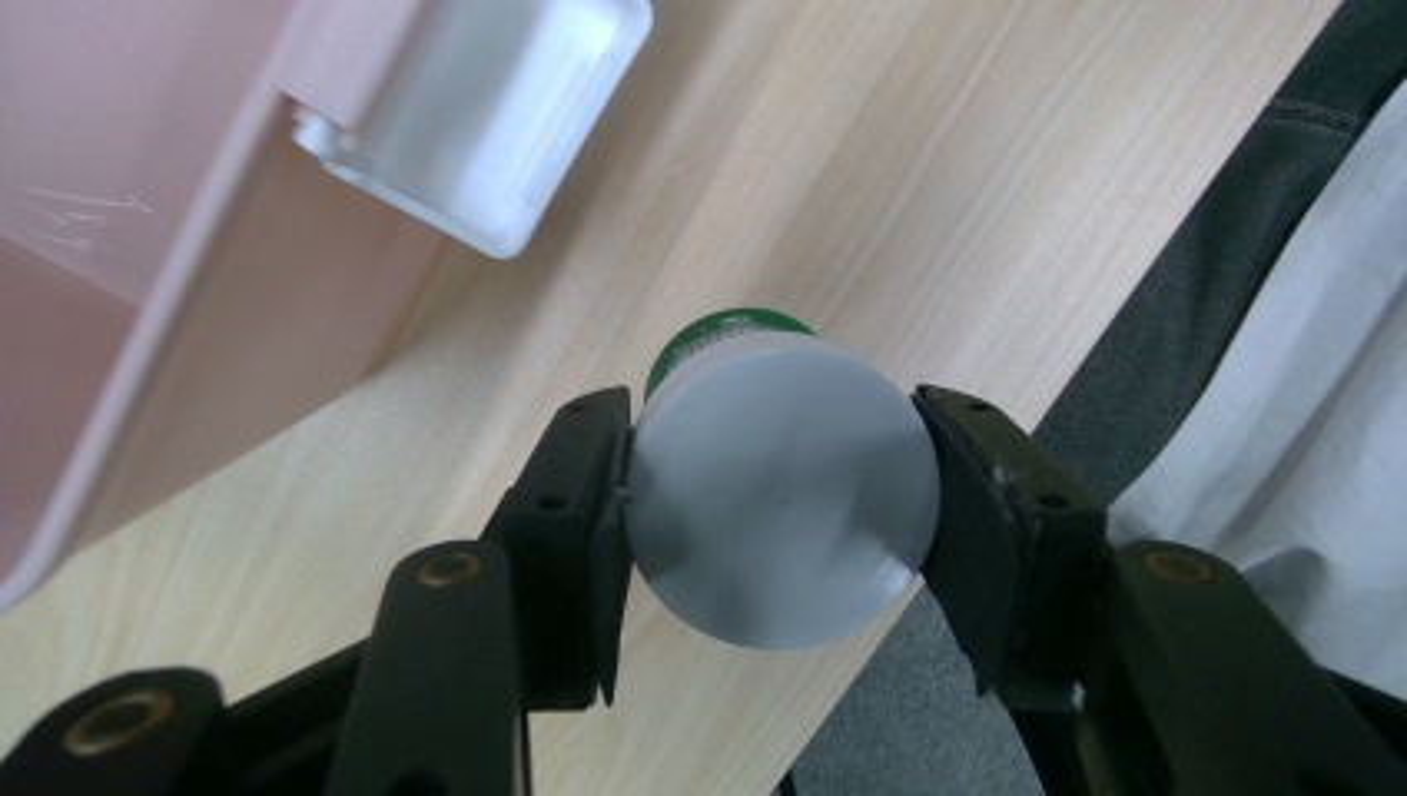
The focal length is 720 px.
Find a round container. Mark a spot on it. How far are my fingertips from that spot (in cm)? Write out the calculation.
Where the fingertips would meet: at (765, 446), depth ≈ 11.4 cm
Round container: at (784, 462), depth ≈ 8.9 cm
Ahead = object depth - fingertip depth = 8.9 - 11.4 = -2.5 cm
Right of the fingertips ≈ 0.0 cm
Down from the fingertips ≈ 0.0 cm
Distance = √(ahead² + right² + down²) = √((-2.5)² + 0.0² + 0.0²) = 2.5 cm
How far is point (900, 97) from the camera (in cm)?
21.4
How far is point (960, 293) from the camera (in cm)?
23.1
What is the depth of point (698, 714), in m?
0.26
